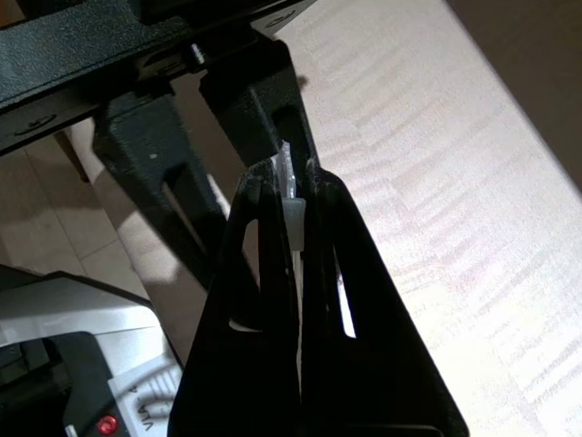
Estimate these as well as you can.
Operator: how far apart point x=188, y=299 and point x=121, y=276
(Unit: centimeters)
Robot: 81.1
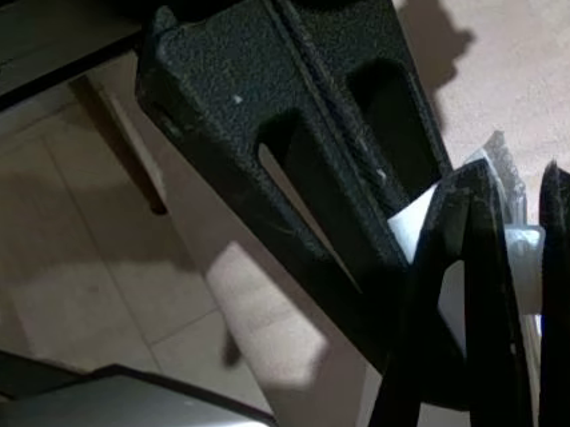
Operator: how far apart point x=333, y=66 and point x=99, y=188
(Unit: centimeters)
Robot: 103.3
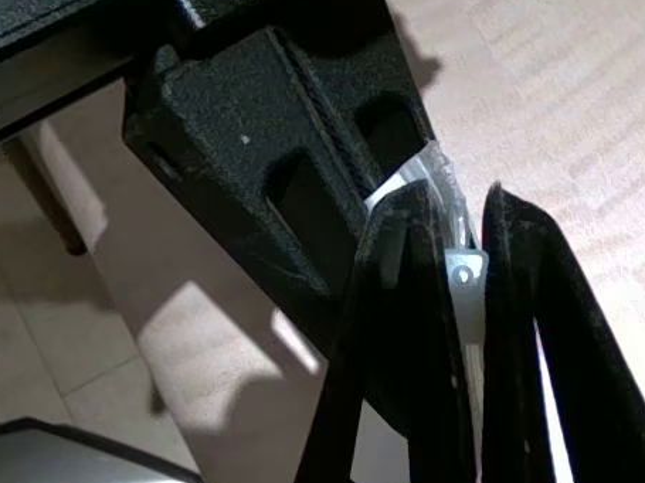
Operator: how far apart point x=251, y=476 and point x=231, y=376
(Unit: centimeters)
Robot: 2.8
